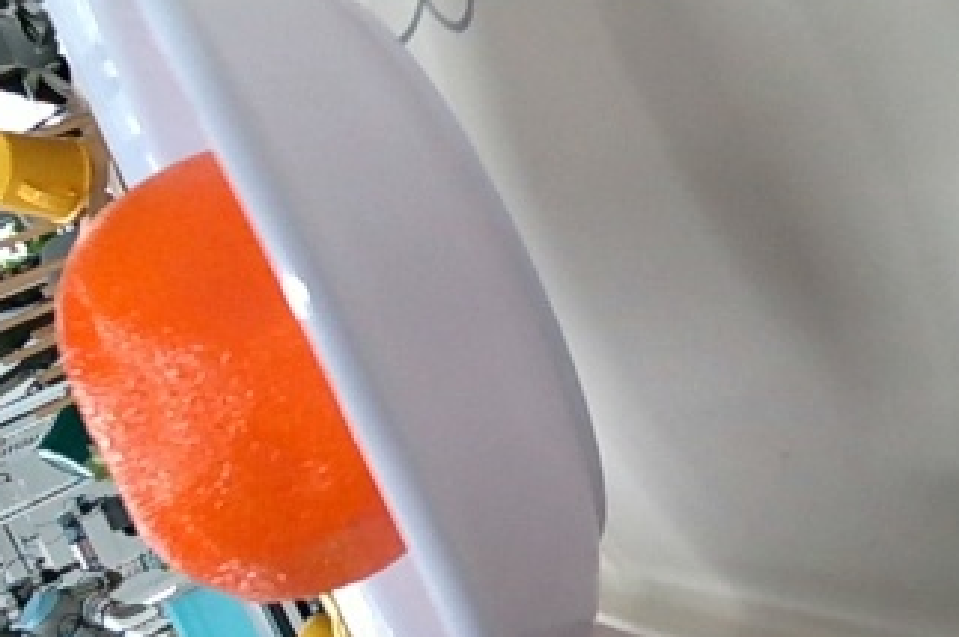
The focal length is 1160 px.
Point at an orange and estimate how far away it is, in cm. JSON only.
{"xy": [209, 406], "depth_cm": 15.1}
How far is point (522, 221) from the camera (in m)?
0.29
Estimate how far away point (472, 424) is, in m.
0.13
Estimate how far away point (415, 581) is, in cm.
25.2
